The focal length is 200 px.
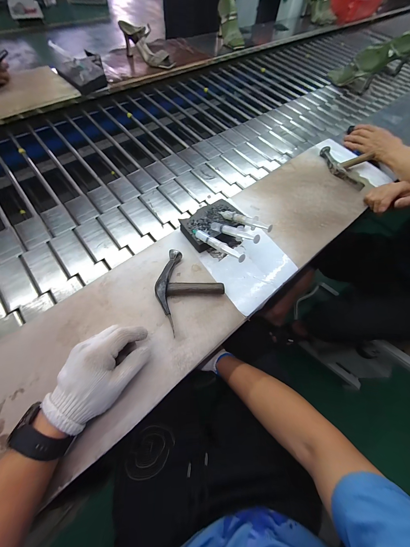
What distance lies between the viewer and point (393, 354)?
0.663 meters

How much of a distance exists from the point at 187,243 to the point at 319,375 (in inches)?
36.83

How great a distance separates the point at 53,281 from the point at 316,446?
58.5 cm

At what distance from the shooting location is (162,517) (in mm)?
402

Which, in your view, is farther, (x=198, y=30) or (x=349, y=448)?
(x=198, y=30)

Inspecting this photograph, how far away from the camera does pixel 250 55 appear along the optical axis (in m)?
1.107

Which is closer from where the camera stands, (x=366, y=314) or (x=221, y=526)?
(x=221, y=526)

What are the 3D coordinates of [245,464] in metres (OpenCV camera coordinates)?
(0.089, 0.420, 0.450)

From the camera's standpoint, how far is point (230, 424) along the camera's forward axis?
491 mm

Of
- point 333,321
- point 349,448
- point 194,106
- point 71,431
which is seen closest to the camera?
point 71,431

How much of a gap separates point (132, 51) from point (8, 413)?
129.3cm

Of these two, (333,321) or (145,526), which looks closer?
(145,526)

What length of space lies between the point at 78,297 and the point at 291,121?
99.6cm

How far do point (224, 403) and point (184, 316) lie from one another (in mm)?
290

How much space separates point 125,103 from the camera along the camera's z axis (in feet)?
2.686

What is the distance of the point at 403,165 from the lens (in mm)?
573

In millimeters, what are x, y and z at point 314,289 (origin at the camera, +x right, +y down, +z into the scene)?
(626, 91, 1173)

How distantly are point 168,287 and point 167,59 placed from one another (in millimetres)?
1042

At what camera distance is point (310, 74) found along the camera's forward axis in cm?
105.9

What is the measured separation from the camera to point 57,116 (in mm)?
743

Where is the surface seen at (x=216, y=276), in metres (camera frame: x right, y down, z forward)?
(0.024, 0.006, 0.431)

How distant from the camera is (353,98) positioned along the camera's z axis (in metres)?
0.982

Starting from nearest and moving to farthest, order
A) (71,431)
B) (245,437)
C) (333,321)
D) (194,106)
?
(71,431)
(245,437)
(333,321)
(194,106)
